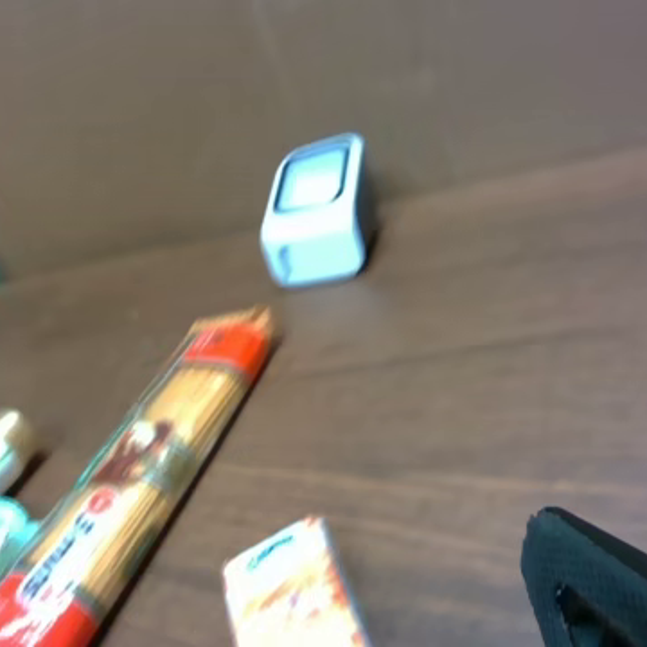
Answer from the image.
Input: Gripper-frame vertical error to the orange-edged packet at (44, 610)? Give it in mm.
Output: down by 181 millimeters
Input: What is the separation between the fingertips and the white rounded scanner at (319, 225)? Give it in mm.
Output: 431 millimeters
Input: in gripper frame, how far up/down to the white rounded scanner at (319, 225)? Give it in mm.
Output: down by 63 millimeters
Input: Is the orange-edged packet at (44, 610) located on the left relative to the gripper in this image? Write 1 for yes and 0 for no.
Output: 1
